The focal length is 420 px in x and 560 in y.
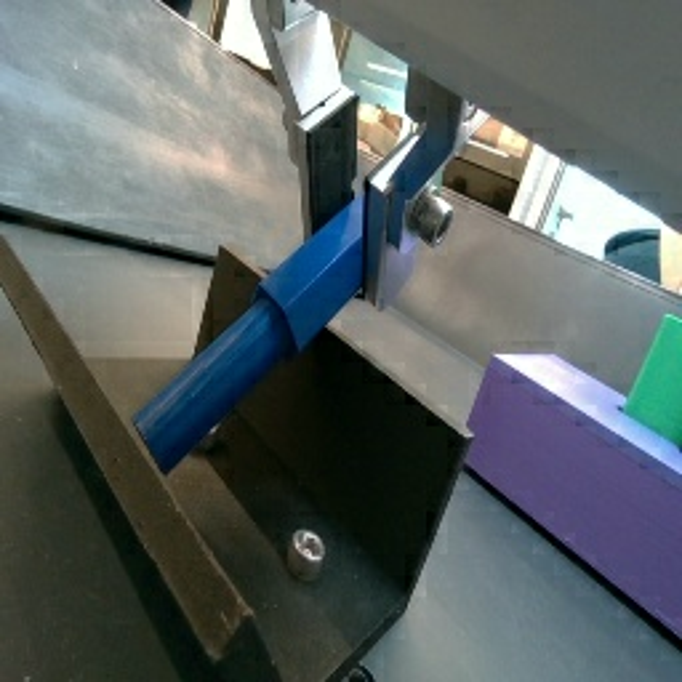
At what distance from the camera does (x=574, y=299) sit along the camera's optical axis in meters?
0.491

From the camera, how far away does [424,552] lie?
0.403 feet

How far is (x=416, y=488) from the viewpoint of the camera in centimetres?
12.3

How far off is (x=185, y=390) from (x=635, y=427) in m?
0.256

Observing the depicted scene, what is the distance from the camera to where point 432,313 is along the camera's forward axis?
1.850 ft

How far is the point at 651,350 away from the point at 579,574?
142 mm

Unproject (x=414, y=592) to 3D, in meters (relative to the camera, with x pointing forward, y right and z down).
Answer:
(0.139, 0.027, 0.064)

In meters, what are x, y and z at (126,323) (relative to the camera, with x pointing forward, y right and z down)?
(0.207, -0.104, -0.006)

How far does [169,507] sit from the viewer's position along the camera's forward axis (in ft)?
0.213

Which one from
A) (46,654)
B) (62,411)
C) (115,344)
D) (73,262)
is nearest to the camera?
(46,654)

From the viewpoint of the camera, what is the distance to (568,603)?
17.4 cm

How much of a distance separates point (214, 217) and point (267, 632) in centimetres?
32.0

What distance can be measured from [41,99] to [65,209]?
6.0cm

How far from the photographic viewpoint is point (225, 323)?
0.551 feet

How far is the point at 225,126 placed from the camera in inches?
16.45

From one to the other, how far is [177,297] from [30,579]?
0.193 m

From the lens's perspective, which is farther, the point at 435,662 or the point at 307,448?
the point at 307,448

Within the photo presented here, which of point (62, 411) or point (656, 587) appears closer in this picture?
point (62, 411)

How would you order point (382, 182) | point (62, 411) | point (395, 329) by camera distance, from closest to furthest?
1. point (382, 182)
2. point (62, 411)
3. point (395, 329)

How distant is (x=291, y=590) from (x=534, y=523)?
16.9 centimetres

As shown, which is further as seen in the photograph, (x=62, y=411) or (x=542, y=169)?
(x=542, y=169)

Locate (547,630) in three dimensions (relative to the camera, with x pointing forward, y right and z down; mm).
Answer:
(153, 80, 81)

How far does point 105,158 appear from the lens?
0.981 ft
